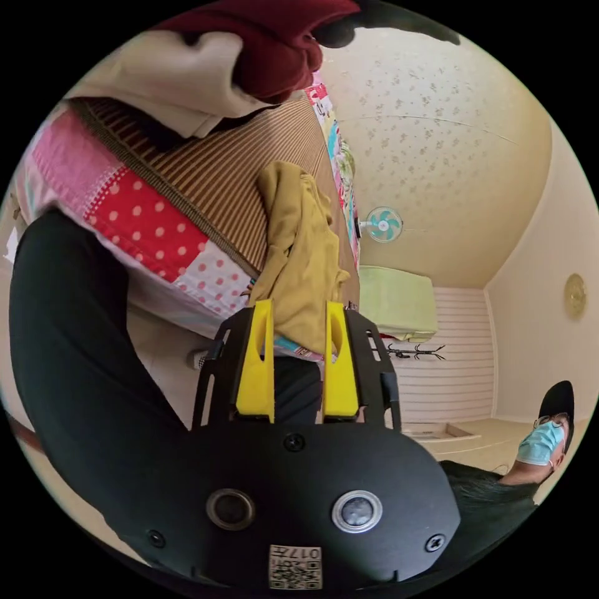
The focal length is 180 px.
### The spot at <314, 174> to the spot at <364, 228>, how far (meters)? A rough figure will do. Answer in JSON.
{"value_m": 1.3}

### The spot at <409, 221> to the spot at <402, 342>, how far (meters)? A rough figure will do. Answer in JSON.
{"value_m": 1.6}

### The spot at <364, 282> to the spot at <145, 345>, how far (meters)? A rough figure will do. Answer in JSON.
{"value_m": 2.4}

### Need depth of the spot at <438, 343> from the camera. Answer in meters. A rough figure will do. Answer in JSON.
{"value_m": 2.1}

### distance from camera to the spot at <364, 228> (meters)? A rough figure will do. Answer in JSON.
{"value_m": 1.6}

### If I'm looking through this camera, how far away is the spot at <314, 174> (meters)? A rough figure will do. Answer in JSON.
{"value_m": 0.5}

